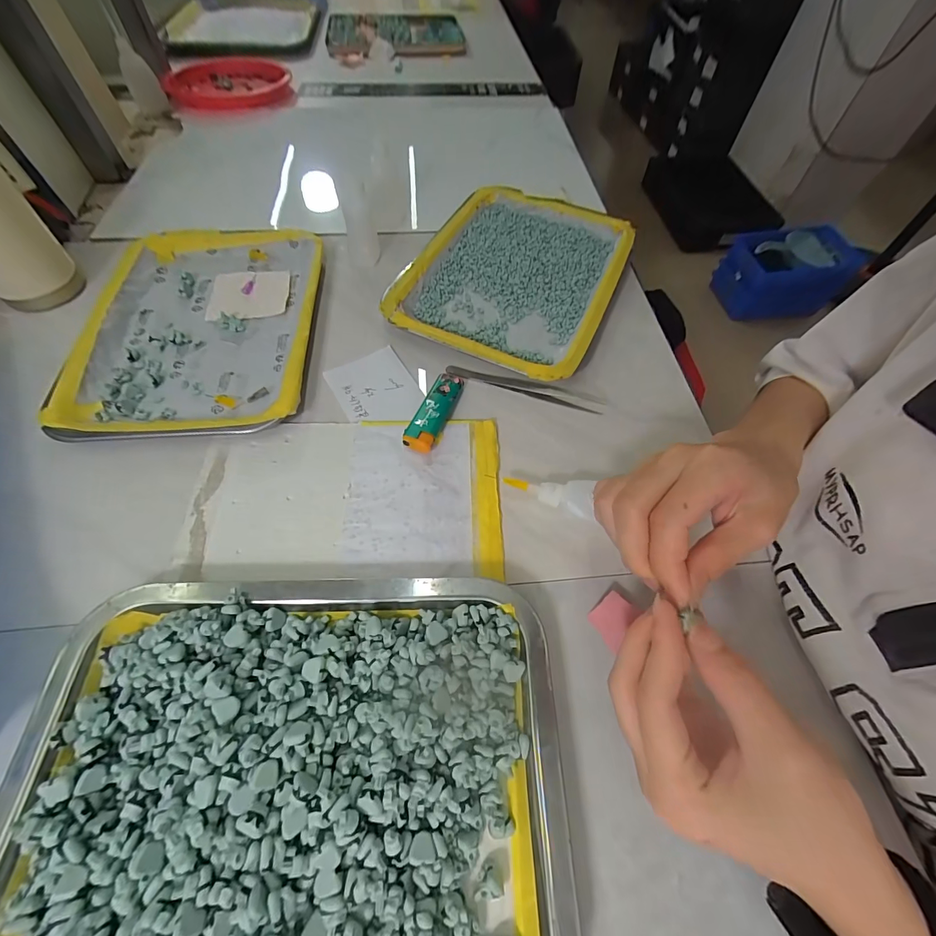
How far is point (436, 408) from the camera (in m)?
0.32
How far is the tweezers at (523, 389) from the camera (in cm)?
34.9
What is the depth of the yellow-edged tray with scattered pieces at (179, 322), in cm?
36.6
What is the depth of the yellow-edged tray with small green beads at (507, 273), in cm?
41.4
